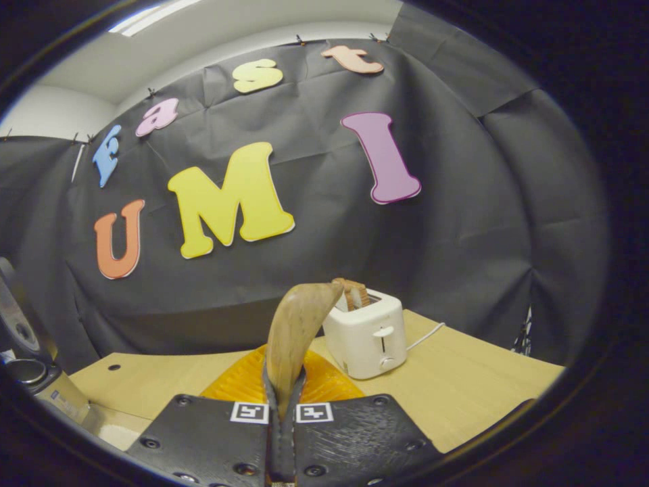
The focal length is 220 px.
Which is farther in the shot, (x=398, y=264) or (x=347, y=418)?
(x=398, y=264)

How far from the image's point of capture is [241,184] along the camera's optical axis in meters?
0.580

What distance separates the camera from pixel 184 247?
57.2 centimetres

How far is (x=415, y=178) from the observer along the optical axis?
58.5 centimetres

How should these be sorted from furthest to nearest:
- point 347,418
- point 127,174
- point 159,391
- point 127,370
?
point 127,174 > point 127,370 > point 159,391 > point 347,418

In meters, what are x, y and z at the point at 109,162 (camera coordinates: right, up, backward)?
(-0.940, 0.472, -0.586)

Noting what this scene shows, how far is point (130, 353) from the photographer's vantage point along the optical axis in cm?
53.9

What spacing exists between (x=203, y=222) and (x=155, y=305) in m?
0.365

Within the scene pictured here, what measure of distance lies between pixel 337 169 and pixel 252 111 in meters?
0.381

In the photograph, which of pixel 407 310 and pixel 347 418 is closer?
pixel 347 418

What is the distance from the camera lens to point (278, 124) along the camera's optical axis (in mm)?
592

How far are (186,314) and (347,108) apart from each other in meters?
0.890

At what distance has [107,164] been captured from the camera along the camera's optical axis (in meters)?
0.586

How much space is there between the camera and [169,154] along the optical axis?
1.957 feet

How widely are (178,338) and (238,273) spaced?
357 millimetres

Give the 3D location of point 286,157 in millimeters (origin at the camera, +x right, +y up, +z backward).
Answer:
(-97, 279, -583)

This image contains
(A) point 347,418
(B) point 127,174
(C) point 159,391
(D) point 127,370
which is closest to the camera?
(A) point 347,418

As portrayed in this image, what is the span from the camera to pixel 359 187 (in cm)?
57.8

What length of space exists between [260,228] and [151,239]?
0.395 metres

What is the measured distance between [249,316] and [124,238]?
58.2 cm

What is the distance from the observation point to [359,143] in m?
0.580

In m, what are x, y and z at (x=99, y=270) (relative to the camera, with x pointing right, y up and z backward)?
(-0.904, -0.101, -0.544)
